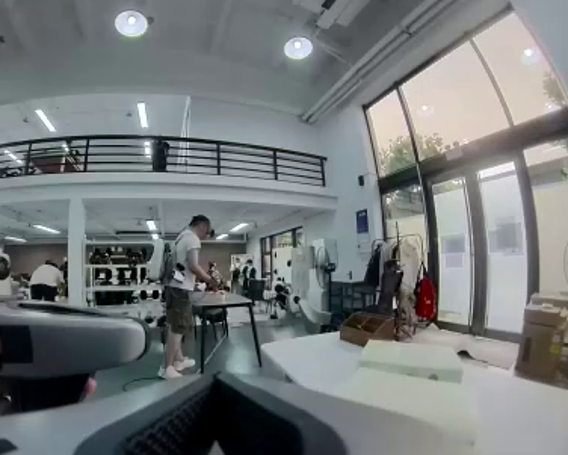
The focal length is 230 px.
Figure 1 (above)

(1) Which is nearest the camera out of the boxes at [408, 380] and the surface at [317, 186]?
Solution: The boxes at [408, 380]
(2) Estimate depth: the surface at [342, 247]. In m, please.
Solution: 5.04m
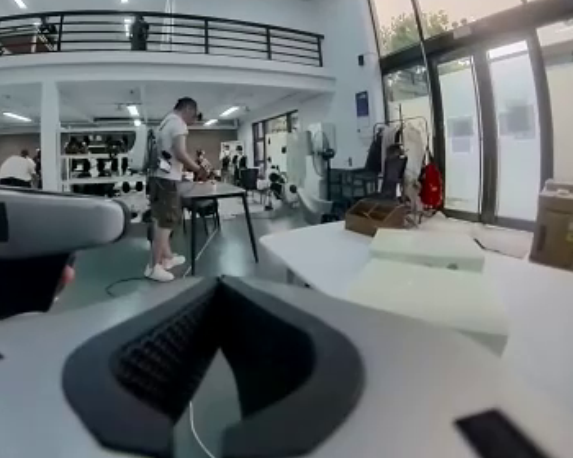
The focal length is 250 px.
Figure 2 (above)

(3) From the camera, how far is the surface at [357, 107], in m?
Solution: 4.21m
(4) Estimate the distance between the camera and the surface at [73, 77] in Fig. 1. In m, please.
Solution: 2.92m
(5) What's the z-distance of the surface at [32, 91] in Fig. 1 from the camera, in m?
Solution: 2.50m
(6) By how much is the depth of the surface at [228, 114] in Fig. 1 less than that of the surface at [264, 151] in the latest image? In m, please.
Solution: 2.70m
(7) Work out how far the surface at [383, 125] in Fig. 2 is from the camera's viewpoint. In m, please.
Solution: 3.86m
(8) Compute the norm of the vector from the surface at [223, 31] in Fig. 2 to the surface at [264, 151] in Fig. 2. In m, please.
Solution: 4.30m
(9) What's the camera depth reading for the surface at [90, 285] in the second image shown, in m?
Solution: 1.93m
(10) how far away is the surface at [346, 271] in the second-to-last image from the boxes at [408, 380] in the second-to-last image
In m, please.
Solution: 4.43m
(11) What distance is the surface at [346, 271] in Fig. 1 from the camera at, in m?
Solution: 4.84m
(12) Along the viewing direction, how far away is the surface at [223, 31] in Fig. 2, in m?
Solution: 3.35m
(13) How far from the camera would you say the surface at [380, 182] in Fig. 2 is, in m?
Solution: 4.18m
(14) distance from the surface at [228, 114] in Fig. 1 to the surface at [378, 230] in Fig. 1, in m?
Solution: 3.91m
